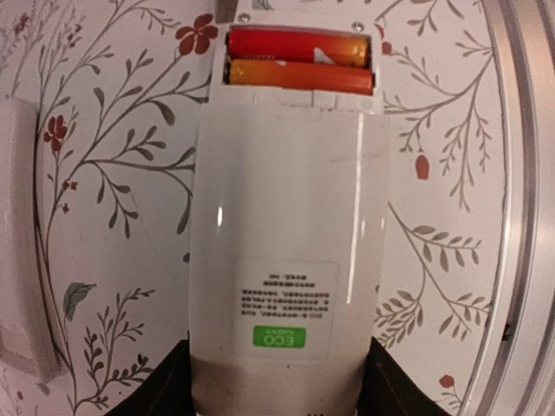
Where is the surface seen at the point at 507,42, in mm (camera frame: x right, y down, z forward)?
(102, -71, 88)

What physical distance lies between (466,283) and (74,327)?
16.2cm

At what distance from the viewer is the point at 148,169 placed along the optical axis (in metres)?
0.099

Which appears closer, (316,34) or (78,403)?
(316,34)

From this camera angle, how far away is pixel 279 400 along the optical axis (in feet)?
0.251

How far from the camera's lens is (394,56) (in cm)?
9.2

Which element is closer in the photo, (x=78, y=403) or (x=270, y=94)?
(x=270, y=94)

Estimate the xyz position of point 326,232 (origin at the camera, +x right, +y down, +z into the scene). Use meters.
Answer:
(0.014, 0.008, 0.078)

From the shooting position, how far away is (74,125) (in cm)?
10.1

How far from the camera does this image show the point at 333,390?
0.068 metres

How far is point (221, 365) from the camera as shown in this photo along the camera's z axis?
0.077m

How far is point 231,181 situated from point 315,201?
0.023 metres

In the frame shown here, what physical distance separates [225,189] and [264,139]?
17 millimetres

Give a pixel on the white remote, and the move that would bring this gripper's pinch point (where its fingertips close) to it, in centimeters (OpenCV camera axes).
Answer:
(286, 260), offset (0.3, -3.7, -1.6)

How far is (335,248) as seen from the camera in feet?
0.256

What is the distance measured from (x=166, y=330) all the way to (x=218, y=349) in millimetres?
33

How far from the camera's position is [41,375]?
0.088 meters
